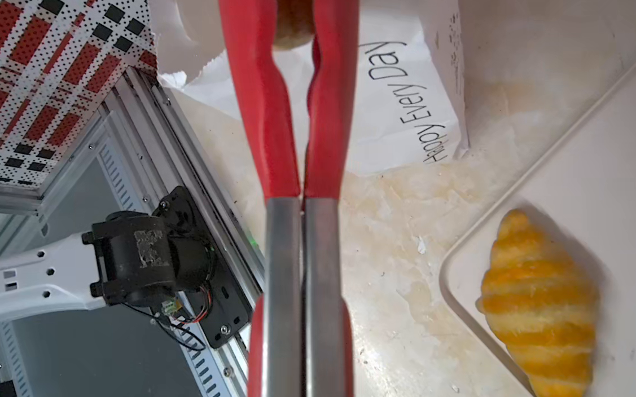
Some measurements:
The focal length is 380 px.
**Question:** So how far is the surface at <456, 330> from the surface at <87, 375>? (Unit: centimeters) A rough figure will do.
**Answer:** 53 centimeters or so.

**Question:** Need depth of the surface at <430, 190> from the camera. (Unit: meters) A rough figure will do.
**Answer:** Estimated at 0.38 meters.

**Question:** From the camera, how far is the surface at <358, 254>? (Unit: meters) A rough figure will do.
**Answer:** Close to 0.40 meters.

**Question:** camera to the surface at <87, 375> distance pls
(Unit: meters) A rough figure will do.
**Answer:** 0.54 meters or so.

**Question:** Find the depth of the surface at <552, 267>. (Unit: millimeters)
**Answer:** It's roughly 298 millimeters from the lens.

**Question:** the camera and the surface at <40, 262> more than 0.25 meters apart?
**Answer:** Yes

